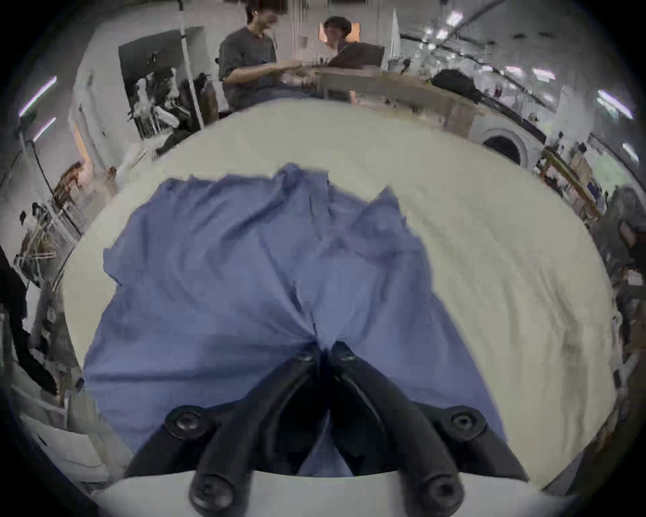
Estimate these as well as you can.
Input: Along the viewing direction, how far away is point <332, 116>?
A) 756 mm
B) 265 mm
C) 448 mm
D) 1277 mm
Output: C
Input: Is point <371, 371> out past 180 mm from the camera?
A) Yes
B) No
Output: B
Input: In this picture, how far from the camera is point <472, 164>?
A) 352 mm
B) 182 mm
C) 682 mm
Output: A
